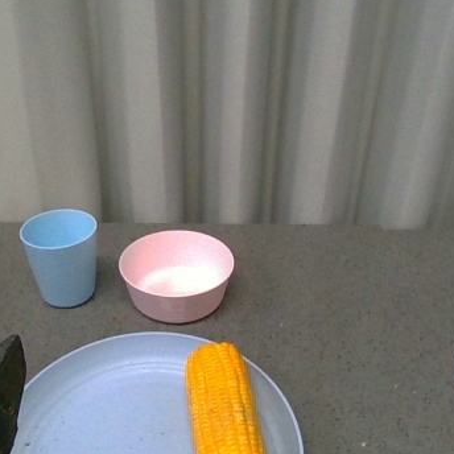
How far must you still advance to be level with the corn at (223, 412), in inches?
About 7.0 in.
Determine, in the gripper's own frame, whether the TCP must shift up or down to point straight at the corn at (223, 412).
Down.
